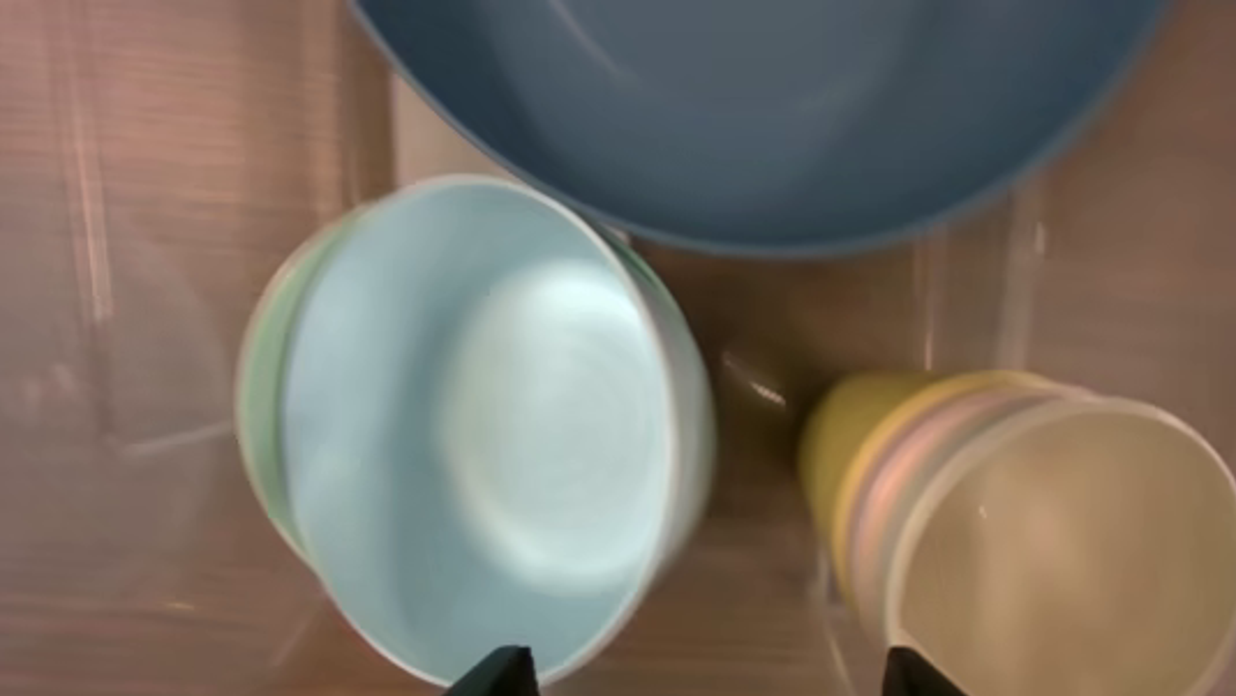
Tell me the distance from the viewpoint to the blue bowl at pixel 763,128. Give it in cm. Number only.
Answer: 22.3
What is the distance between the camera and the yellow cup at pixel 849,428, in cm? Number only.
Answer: 19.8
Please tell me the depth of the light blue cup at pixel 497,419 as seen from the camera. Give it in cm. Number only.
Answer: 20.4
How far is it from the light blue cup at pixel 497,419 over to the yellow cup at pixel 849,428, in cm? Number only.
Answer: 9.5
